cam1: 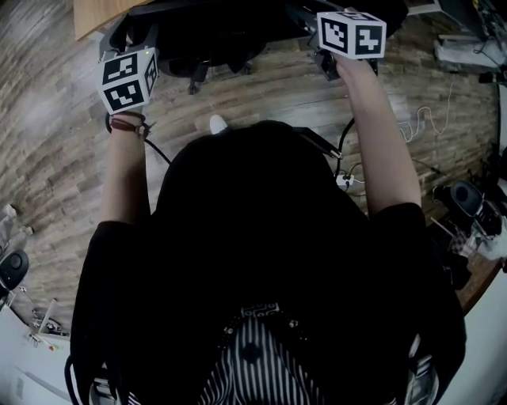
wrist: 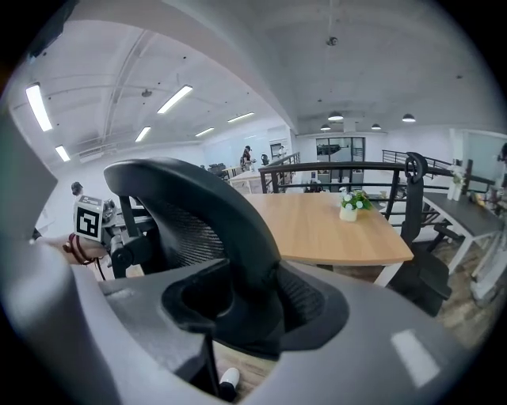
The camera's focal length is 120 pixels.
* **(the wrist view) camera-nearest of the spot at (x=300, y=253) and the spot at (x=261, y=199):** the spot at (x=300, y=253)
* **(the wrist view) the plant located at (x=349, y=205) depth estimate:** 22 in
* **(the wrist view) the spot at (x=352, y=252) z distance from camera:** 16 in
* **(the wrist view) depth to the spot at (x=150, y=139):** 150 in
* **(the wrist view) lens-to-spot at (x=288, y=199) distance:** 42 in
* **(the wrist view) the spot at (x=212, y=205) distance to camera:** 4 in
